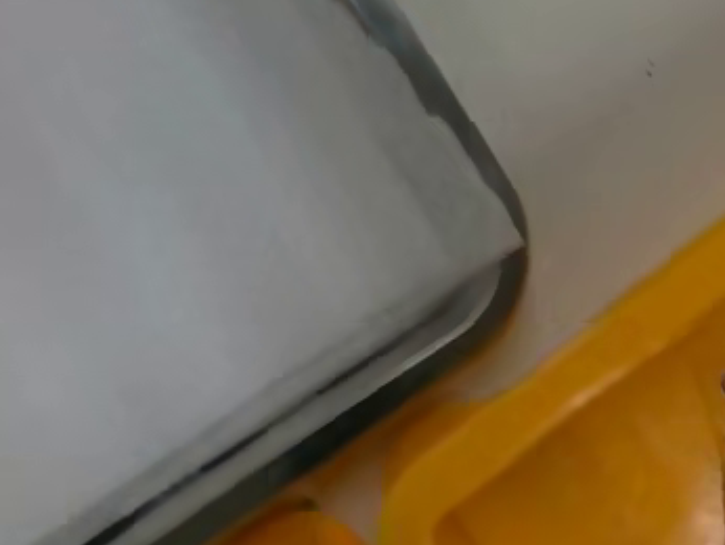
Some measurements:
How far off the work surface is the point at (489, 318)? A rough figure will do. It's 29mm up.
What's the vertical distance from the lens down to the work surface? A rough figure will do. The camera is at 273mm.
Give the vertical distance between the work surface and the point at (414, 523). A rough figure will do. It's 63mm up.
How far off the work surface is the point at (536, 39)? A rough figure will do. Its height is 0mm.
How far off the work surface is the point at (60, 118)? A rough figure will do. Its height is 0mm.
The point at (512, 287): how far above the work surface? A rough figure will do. It's 30mm up.
